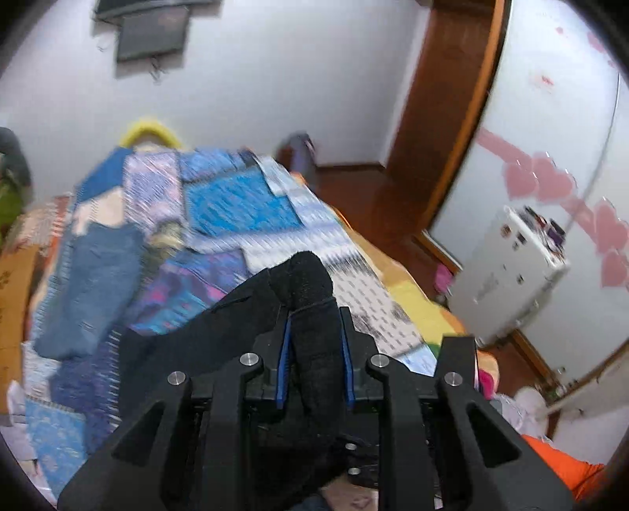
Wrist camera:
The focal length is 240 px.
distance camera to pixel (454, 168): 44.4 inches.
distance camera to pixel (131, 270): 13.9 inches.
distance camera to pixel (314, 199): 23.4 inches.
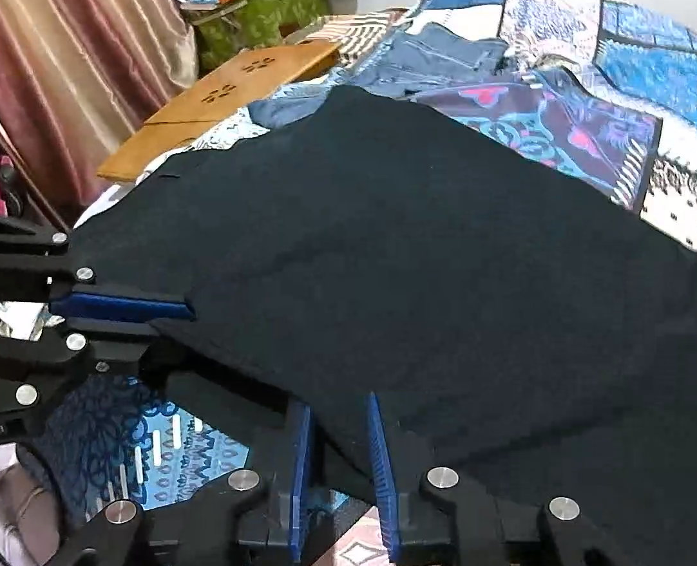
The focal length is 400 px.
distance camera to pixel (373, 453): 3.5 inches.
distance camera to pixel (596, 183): 9.0 inches.
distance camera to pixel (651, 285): 5.7 inches.
